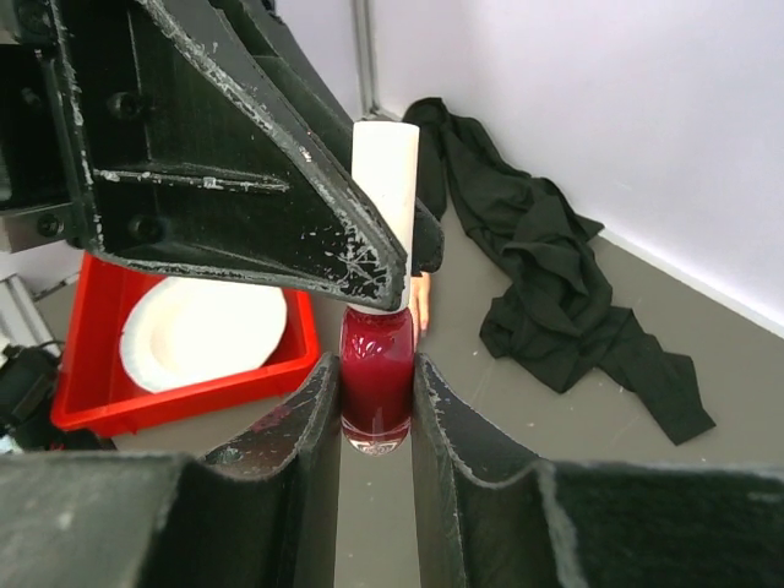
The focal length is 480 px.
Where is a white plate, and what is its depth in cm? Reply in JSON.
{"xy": [194, 331], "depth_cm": 63.2}
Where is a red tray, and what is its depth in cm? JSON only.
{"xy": [86, 392], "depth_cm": 55.6}
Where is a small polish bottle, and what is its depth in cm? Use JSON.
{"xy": [376, 339], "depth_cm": 12.0}
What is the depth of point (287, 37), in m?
0.13
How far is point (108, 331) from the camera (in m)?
0.64
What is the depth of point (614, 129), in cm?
67.1
